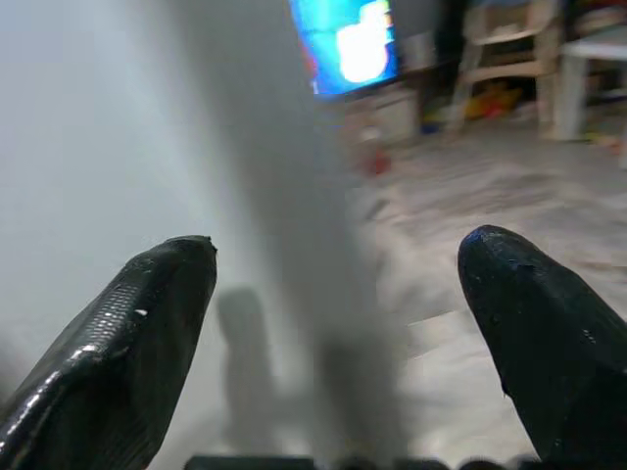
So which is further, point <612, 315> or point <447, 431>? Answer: Point <447, 431> is deeper.
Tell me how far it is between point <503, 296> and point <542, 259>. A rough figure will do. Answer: Just about 1 cm.
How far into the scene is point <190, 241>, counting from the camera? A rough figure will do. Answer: Somewhere near 9 cm.
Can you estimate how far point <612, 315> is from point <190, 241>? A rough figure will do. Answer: I get 8 cm.
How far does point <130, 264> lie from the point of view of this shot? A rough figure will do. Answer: Looks like 8 cm.
